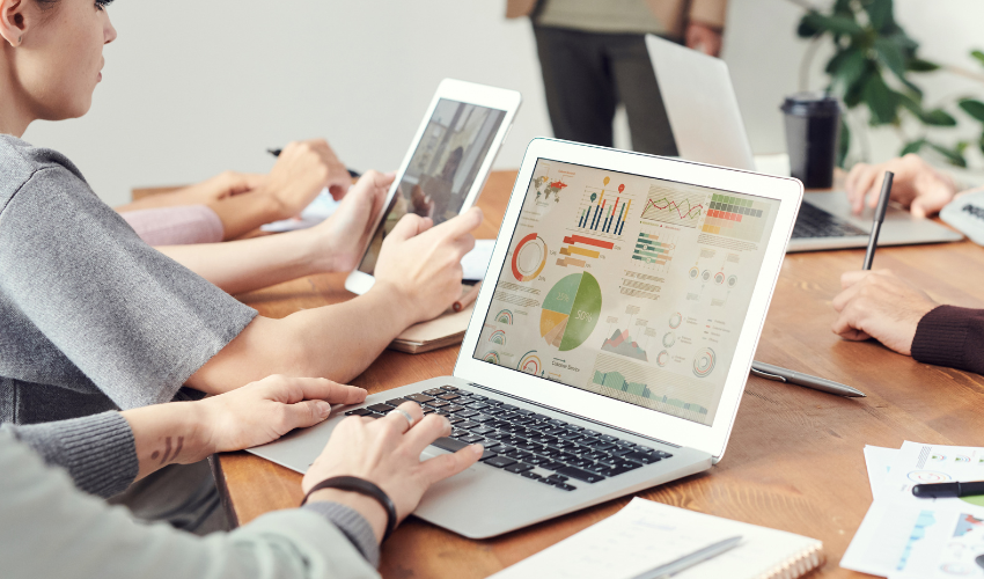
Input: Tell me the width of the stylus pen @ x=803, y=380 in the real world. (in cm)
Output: 1.0 cm
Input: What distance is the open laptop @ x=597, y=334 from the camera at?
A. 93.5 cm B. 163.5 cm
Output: A
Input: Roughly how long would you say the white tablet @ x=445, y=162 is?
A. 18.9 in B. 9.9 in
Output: B
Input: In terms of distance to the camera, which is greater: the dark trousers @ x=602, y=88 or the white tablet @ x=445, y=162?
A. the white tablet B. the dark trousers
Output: B
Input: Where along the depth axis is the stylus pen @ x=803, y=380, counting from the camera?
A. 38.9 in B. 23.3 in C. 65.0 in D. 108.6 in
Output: A
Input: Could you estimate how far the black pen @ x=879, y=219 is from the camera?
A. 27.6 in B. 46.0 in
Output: B
